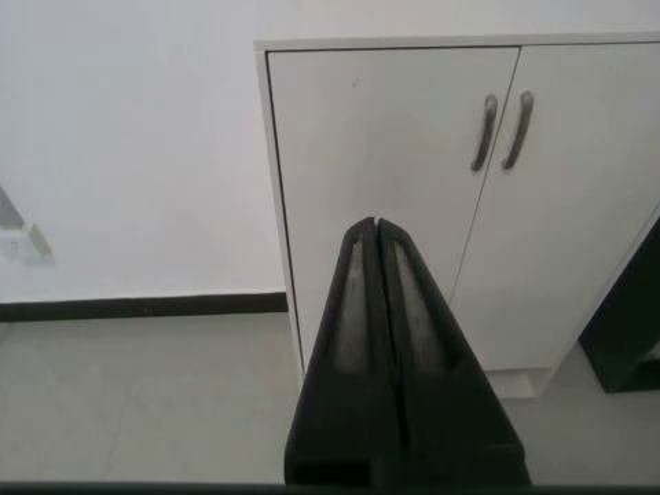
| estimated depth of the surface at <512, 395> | 109.7 cm |
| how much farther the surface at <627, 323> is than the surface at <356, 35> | 53.2 cm |
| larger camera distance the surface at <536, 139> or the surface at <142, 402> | The surface at <142, 402> |
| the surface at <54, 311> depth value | 122.4 cm |
